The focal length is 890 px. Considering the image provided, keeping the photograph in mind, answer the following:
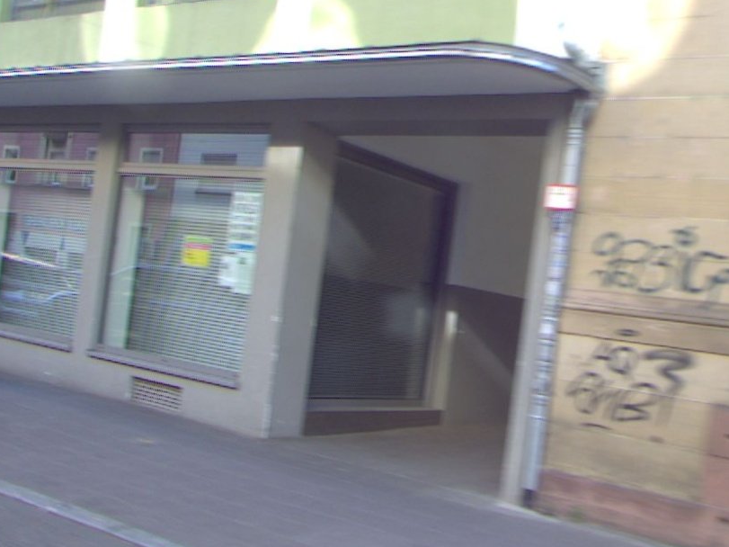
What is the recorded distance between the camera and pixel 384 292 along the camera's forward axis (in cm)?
1543

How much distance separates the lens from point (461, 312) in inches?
447

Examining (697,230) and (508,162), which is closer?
(697,230)

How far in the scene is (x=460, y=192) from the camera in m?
11.4

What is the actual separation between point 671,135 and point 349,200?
852 cm

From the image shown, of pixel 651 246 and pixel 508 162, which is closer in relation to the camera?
pixel 651 246

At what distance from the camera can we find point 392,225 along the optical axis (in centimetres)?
1558

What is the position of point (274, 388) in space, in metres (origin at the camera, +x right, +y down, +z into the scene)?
(-0.87, 1.10, 9.03)

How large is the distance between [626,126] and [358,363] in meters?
8.86

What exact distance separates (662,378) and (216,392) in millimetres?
4886

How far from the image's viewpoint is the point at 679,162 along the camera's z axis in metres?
6.53

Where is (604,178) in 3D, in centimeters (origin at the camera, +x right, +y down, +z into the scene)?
(192, -74, 694)

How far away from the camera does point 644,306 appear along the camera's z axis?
258 inches

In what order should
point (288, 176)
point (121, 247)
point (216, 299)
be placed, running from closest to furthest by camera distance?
point (288, 176)
point (216, 299)
point (121, 247)

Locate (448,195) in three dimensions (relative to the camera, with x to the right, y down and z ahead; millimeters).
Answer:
(1099, -962, 11470)

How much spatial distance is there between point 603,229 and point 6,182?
30.5ft

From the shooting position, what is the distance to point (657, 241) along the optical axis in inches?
259

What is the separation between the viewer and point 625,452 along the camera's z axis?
6.47 m

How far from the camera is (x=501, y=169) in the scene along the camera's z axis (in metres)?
11.9

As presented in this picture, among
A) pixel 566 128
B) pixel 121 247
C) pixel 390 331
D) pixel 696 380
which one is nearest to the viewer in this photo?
pixel 696 380

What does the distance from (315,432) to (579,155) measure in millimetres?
4138

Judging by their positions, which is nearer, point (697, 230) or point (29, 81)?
point (697, 230)

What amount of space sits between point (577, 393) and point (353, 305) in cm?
834
